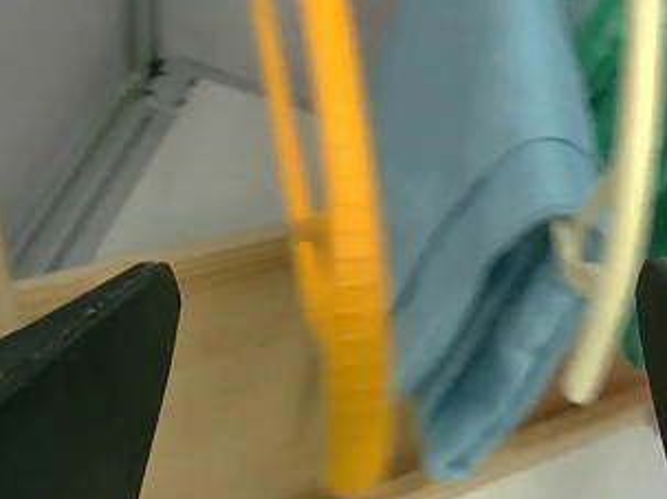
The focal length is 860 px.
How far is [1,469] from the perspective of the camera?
92mm

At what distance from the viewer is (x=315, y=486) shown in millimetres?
626

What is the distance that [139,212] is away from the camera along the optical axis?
0.743 metres

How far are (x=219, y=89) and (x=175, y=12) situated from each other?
84 mm

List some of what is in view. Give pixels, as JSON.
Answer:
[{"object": "hanger", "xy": [313, 82]}, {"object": "light blue garment", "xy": [489, 194]}]

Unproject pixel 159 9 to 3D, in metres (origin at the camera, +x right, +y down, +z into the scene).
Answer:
(-0.165, -0.229, 0.816)

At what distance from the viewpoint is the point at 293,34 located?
2.621 feet

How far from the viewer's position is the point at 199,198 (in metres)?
0.759

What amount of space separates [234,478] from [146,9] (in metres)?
0.439

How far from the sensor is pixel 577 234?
13.35 inches

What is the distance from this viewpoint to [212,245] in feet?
2.365

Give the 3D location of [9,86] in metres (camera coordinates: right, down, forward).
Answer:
(-0.237, -0.120, 0.640)

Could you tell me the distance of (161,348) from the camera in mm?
146

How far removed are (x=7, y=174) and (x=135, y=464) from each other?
1.978 ft

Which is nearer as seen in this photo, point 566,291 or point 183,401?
point 566,291

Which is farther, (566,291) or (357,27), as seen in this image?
(357,27)

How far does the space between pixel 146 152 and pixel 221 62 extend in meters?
0.130

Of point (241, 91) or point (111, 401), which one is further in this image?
point (241, 91)
